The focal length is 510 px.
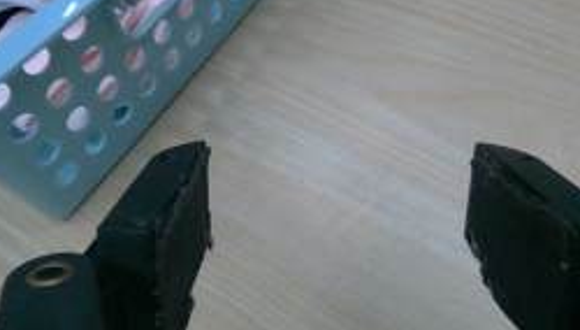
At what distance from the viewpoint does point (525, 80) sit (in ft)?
0.70

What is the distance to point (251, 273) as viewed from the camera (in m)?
0.18

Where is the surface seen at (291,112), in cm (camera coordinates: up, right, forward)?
(2.2, 0.0, 21.2)

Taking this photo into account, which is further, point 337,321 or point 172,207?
point 337,321

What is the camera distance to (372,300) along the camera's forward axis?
17.3 cm

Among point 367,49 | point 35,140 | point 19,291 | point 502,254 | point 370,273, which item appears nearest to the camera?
point 19,291

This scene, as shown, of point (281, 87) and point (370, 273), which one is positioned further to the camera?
point (281, 87)

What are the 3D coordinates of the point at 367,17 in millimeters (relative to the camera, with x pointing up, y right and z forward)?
(70, 37, 235)

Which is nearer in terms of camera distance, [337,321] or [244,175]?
[337,321]

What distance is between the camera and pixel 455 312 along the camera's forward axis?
169 millimetres

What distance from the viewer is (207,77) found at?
0.734ft

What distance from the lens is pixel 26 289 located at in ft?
0.21

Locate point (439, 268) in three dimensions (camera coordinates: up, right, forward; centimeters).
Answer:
(-3.6, 5.2, 17.6)

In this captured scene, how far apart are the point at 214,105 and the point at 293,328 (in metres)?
0.10

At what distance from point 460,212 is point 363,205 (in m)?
0.04

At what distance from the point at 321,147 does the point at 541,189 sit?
5.03 inches

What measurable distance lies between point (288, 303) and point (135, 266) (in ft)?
0.36

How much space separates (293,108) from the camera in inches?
8.39

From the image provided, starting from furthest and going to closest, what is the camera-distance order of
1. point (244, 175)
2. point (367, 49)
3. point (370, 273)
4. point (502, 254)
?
point (367, 49) > point (244, 175) > point (370, 273) > point (502, 254)

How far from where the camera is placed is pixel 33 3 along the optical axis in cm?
22.0

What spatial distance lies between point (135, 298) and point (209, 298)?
0.11 m

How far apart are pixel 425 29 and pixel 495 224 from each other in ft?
0.53

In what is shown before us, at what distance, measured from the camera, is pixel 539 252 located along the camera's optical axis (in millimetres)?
75
